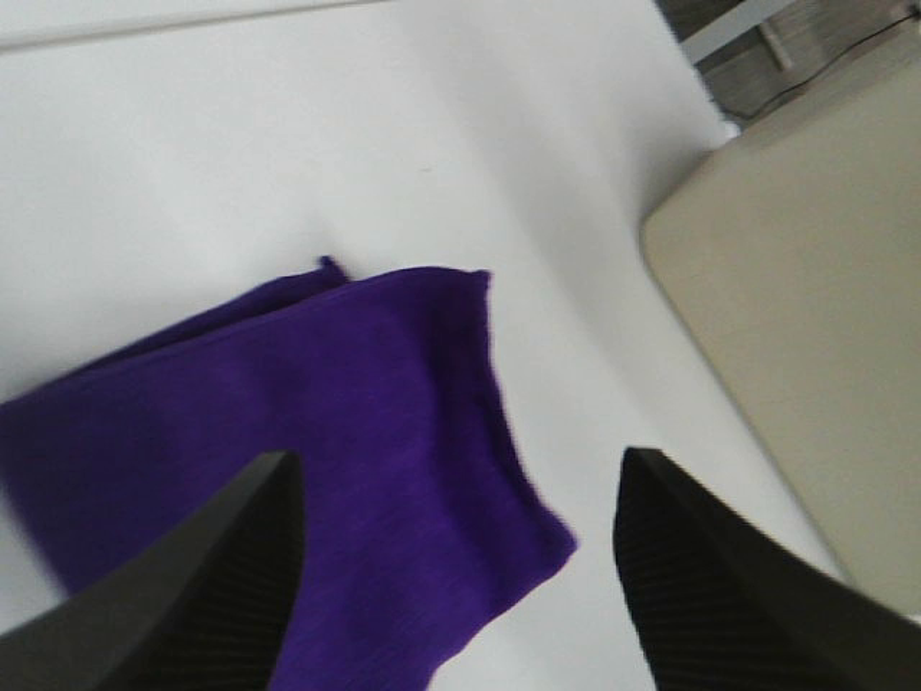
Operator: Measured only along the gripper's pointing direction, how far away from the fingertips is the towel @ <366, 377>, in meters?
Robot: 0.146 m
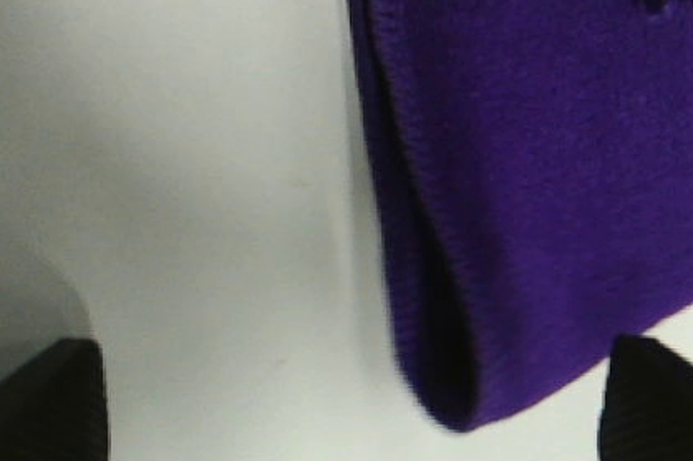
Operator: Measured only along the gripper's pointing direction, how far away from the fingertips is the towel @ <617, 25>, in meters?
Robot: 0.067 m
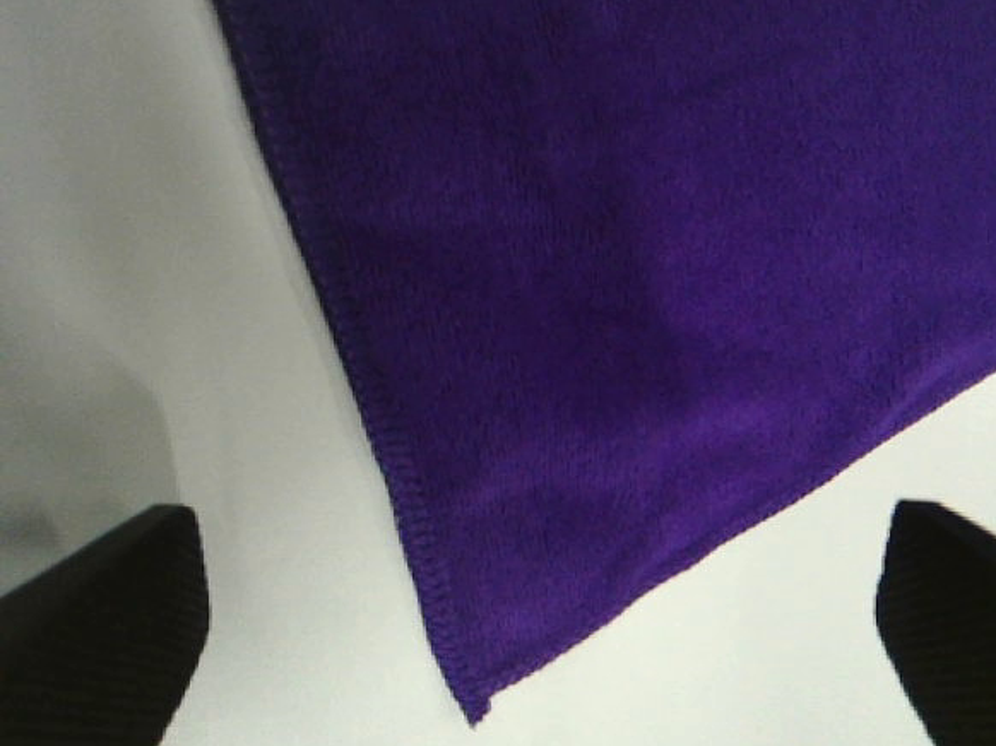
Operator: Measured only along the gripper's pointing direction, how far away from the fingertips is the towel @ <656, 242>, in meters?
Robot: 0.066 m
